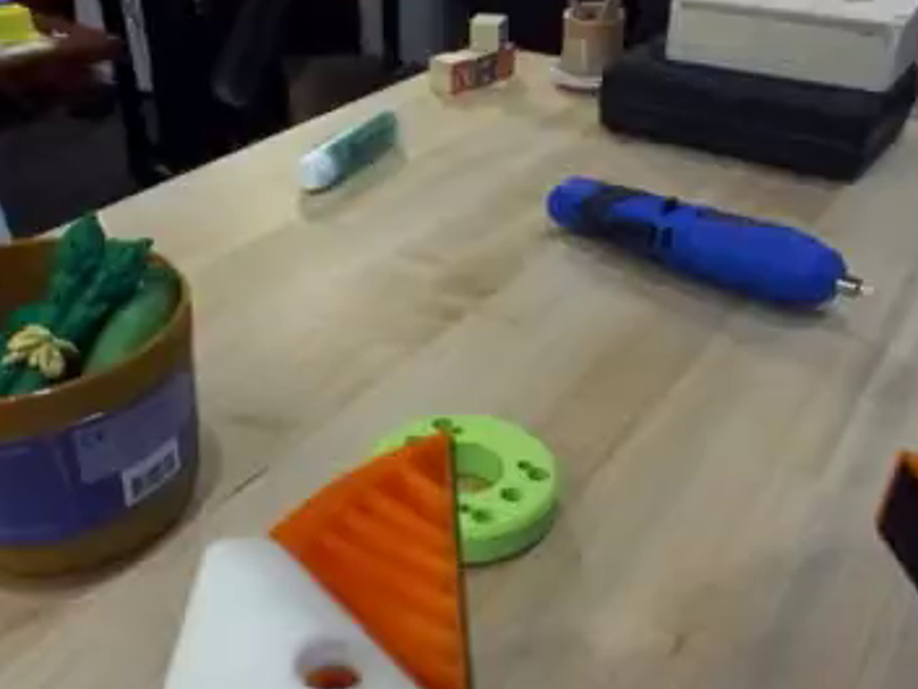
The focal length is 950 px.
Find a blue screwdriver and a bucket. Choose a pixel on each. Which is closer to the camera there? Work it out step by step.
Blue screwdriver: at (692, 238), depth: about 60.0 cm
Bucket: at (27, 403), depth: about 33.8 cm
Compare the depths: 33.8 < 60.0
Closer to the camera: bucket
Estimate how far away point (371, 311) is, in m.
0.59
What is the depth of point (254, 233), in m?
0.68
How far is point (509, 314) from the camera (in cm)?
58.7
